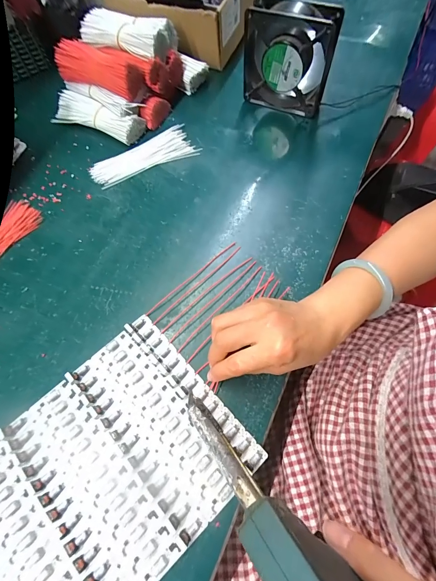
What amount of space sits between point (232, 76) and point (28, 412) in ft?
1.910

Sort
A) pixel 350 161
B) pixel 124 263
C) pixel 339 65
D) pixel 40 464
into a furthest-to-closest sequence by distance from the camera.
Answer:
pixel 339 65 → pixel 350 161 → pixel 124 263 → pixel 40 464

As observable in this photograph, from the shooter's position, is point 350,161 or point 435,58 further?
point 435,58

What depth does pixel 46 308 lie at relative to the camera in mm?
337

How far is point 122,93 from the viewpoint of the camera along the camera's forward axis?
1.374 ft

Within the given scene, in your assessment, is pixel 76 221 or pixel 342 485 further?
pixel 76 221

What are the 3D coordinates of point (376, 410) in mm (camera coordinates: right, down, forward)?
(171, 130, 306)

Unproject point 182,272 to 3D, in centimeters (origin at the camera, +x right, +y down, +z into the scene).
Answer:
(-4.3, -2.2, 34.8)

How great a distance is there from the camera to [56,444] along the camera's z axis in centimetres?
27.5

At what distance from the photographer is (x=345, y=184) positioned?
0.389 m

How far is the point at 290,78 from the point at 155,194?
0.257m

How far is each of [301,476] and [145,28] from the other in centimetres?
65.0

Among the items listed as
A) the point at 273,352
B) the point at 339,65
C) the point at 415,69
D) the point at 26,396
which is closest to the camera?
the point at 273,352

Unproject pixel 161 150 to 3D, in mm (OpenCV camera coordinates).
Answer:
(-86, -216, 434)

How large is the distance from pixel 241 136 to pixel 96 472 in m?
0.471

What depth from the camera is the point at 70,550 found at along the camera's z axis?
0.233m

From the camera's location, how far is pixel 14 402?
29.3 centimetres

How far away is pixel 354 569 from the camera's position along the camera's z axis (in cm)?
16.7

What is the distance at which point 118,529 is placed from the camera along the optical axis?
245 millimetres

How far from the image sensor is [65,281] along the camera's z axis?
351 mm

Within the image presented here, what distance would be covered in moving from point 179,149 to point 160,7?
0.240m

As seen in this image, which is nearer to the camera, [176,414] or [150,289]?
[176,414]

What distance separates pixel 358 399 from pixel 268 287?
0.160 metres
